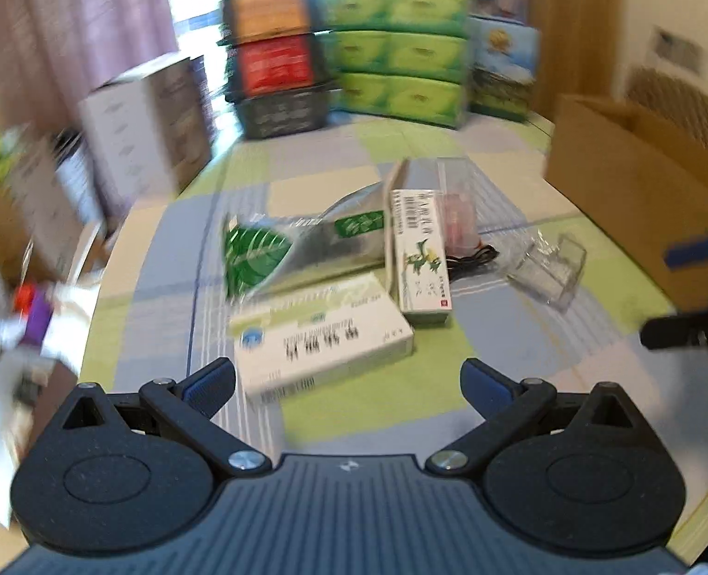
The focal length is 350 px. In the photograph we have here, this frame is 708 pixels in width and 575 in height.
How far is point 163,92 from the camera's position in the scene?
1.116ft

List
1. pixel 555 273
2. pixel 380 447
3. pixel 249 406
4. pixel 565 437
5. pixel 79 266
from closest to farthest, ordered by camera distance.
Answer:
pixel 565 437, pixel 380 447, pixel 249 406, pixel 555 273, pixel 79 266

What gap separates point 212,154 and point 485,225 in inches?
16.72

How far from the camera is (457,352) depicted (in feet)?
0.813

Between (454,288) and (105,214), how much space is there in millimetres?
1546

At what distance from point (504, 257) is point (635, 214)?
0.172 metres

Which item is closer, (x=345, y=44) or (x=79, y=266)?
(x=345, y=44)

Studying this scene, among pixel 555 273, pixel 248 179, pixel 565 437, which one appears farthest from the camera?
pixel 248 179

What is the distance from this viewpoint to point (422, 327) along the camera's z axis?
26.6 cm

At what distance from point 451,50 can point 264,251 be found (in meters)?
0.440

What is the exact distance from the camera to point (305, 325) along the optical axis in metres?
0.242

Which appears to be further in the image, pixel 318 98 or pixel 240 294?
pixel 318 98

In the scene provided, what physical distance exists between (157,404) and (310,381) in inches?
5.96

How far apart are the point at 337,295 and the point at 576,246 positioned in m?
0.270

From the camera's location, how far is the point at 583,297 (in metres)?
0.273

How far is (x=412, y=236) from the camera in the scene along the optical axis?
11.11 inches

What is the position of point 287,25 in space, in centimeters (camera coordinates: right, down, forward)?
(-9.9, -39.3, 40.4)

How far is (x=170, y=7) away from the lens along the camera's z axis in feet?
2.784

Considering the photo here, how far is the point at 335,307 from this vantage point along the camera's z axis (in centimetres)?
25.3

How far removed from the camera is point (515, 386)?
9.7 cm

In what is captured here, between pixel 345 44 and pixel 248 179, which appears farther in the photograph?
pixel 345 44

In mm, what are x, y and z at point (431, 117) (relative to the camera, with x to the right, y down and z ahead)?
(134, -292, 537)

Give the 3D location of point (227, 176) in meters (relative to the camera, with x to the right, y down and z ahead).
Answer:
(-0.182, -0.158, 0.455)
